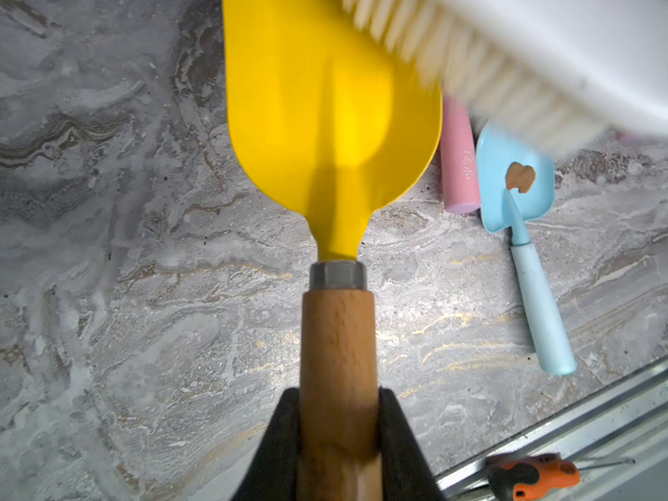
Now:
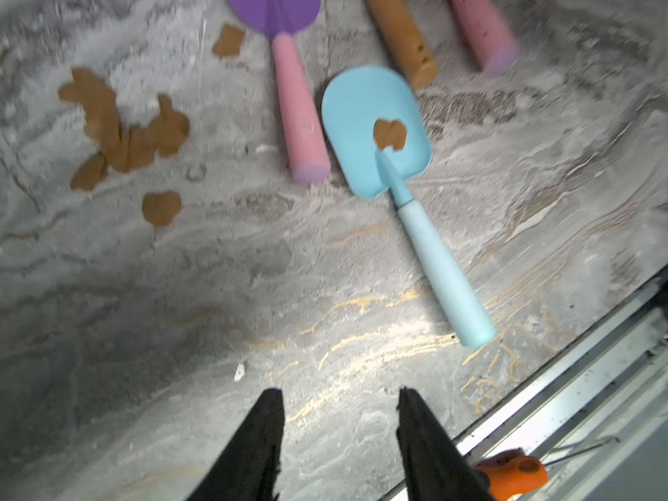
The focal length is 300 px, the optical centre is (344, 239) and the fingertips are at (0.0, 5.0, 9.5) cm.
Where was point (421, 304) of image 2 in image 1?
[510, 327]
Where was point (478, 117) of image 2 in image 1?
[593, 174]
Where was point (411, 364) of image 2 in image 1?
[492, 373]
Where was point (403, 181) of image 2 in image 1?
[523, 222]
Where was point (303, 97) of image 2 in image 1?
[467, 138]
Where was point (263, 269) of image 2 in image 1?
[393, 274]
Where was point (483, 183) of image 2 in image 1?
[583, 234]
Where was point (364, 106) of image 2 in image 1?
[506, 149]
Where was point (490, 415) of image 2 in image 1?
[542, 424]
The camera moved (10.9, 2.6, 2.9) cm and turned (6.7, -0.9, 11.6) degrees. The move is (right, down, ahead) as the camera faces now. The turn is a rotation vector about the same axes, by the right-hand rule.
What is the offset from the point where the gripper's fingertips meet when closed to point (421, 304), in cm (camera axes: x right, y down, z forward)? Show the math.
In image 1: (510, 327)
Lens distortion: small
Without the rotation = (510, 327) rotated by (-6.7, 0.9, -11.6) degrees = (541, 329)
Parallax in x = 541 − 421 = 120 px
Pixels from centre = 541 − 344 = 197 px
Depth = (focal length × move right − pixels from centre × move ahead) ÷ parallax = (300 × 10.9 − 197 × 2.9) ÷ 120 = (3270 − 571.3) ÷ 120 = 2698.7 ÷ 120 = 22.5 cm
Right of the camera ≈ 5.8 cm
Down from the camera ≈ 4.5 cm
Offset = (right, down, depth) − fingertips = (5.8, 4.5, 22.5) − (0.0, 5.0, 9.5) = (5.8, -0.5, 13.0) cm
Would closing now pinch that exact spot? no
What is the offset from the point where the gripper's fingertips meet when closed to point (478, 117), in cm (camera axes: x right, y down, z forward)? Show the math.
In image 1: (593, 174)
Lens distortion: small
Without the rotation = (593, 174) rotated by (-6.7, 0.9, -11.6) degrees = (579, 161)
Parallax in x = 579 − 478 = 101 px
Pixels from centre = 579 − 344 = 235 px
Depth = (focal length × move right − pixels from centre × move ahead) ÷ parallax = (300 × 10.9 − 235 × 2.9) ÷ 101 = (3270 − 681.5) ÷ 101 = 2588.5 ÷ 101 = 25.6 cm
Right of the camera ≈ 11.4 cm
Down from the camera ≈ -9.8 cm
Offset = (right, down, depth) − fingertips = (11.4, -9.8, 25.6) − (0.0, 5.0, 9.5) = (11.4, -14.8, 16.1) cm
Would closing now pinch that exact spot? no
